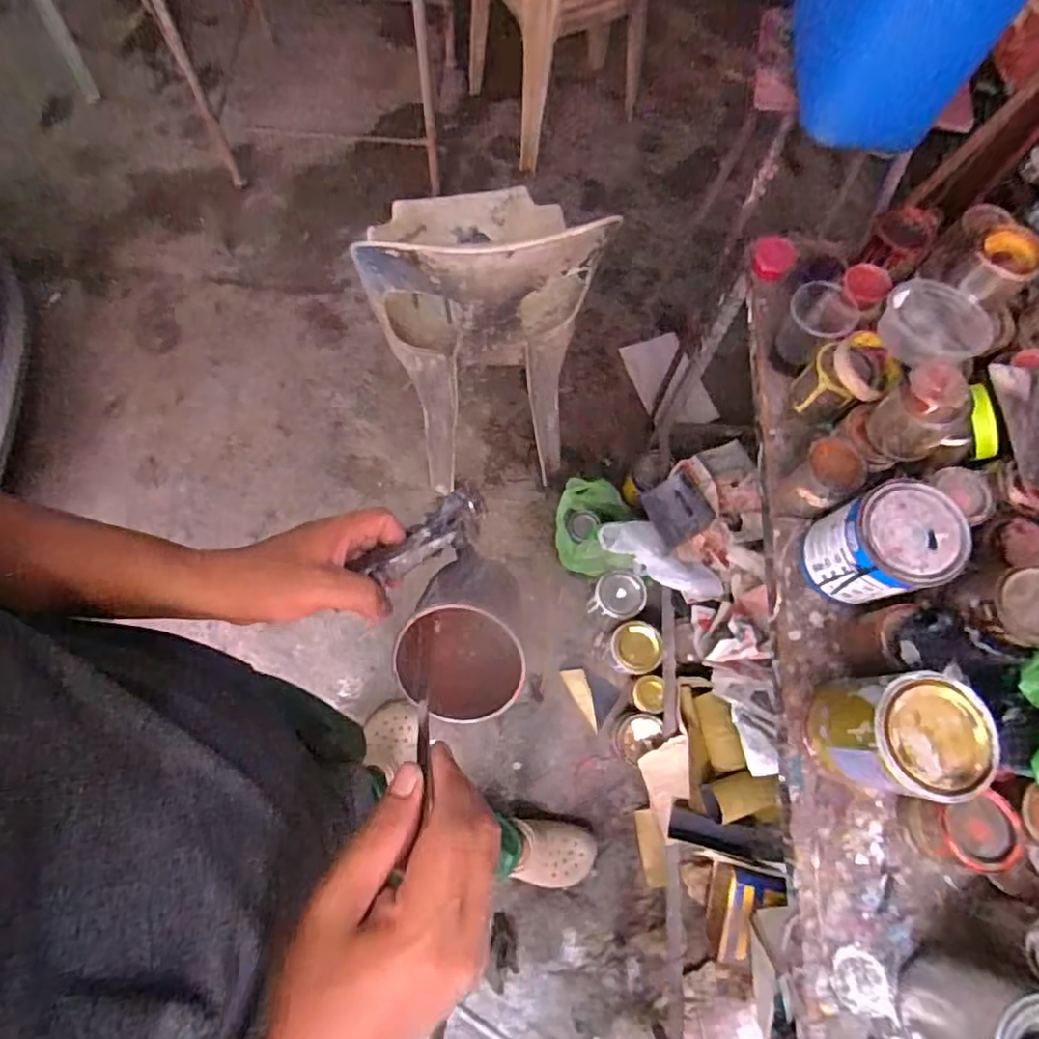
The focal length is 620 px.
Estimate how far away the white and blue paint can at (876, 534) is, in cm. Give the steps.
Edge pixels: (800, 566), (970, 526)
Physical size ≈ 18.2 cm
Size in the image = √((970 − 800)² + (566 − 526)²) = 175 px
Distance from the camera = focal length × physical size / size in the image = 620 × 18.2 / 175 = 64.5 cm
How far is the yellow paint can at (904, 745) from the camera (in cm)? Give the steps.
Edge pixels: (806, 739), (1000, 739)
Physical size ≈ 18.5 cm
Size in the image = 1000 − 806 = 194 px
Distance from the camera = focal length × physical size / size in the image = 620 × 18.5 / 194 = 59.1 cm
